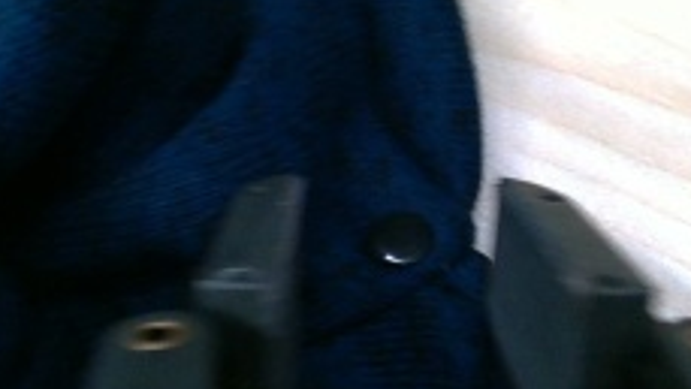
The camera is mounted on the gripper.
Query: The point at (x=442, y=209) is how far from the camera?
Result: 113 millimetres
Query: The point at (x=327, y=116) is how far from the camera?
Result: 121 millimetres
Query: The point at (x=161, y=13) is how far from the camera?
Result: 112 millimetres
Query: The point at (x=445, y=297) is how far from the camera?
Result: 106 millimetres
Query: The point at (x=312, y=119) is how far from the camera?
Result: 118 millimetres
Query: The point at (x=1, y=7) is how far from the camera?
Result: 85 millimetres
